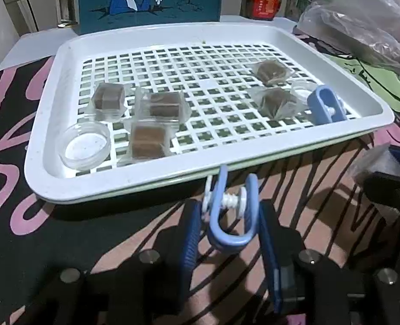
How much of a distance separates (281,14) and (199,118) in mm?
570

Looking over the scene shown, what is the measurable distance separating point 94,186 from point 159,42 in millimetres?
253

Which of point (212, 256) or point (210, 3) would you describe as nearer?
point (212, 256)

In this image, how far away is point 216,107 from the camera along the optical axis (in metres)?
0.233

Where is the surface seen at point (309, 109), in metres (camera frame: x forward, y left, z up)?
(0.238, -0.106, 0.050)

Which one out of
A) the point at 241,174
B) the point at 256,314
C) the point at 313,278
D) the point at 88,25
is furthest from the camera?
the point at 88,25

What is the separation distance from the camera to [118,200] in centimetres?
17.3

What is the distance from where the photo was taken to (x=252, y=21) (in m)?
0.503

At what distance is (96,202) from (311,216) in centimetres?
14.7

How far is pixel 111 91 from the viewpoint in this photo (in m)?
0.210

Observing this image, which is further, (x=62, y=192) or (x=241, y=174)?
(x=241, y=174)

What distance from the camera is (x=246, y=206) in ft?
0.390

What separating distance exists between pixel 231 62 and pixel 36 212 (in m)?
0.262

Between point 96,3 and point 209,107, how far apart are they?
30.7 cm

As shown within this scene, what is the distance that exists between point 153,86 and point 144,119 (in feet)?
0.268

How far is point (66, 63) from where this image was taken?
249 mm

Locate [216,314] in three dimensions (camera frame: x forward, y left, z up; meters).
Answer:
(0.124, -0.007, -0.081)

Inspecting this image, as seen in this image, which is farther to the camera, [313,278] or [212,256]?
[212,256]

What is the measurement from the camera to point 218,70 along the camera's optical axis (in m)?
0.286

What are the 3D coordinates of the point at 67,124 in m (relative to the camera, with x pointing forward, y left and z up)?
(0.204, 0.113, 0.030)

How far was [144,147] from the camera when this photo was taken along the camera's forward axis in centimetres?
16.9

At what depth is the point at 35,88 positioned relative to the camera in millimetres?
264

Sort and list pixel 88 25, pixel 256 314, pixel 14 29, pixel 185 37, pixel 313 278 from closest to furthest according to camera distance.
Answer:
1. pixel 313 278
2. pixel 256 314
3. pixel 185 37
4. pixel 88 25
5. pixel 14 29
